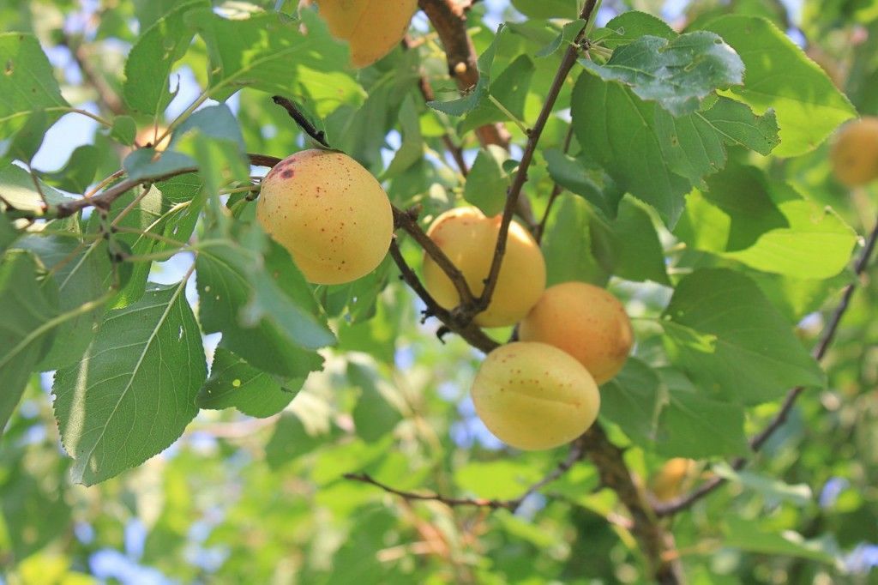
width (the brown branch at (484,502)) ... 0.005 metres.
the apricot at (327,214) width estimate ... 0.039 metres.
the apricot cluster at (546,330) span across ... 0.056 metres.
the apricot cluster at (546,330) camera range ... 0.459 metres.
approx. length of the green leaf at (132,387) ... 0.068 metres.
